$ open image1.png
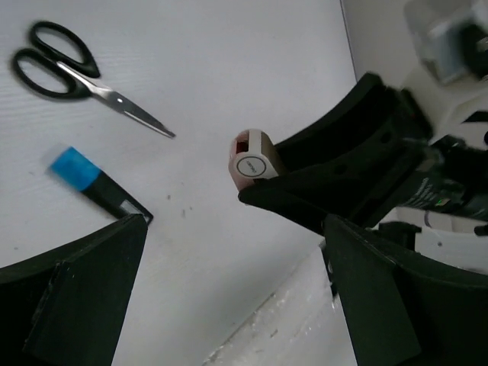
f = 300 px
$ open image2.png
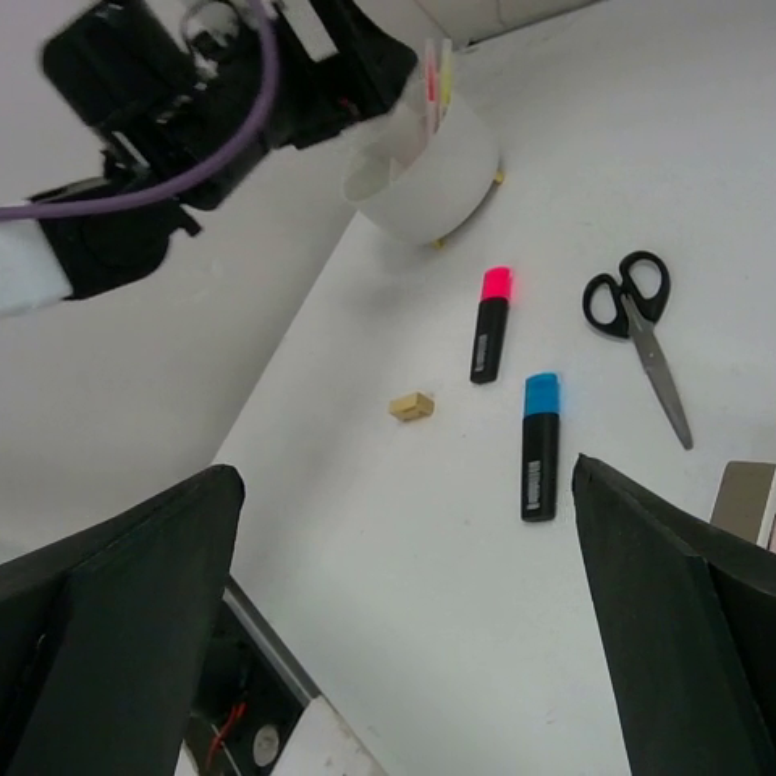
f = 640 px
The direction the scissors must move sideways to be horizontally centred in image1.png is right.
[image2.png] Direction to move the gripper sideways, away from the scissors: left.
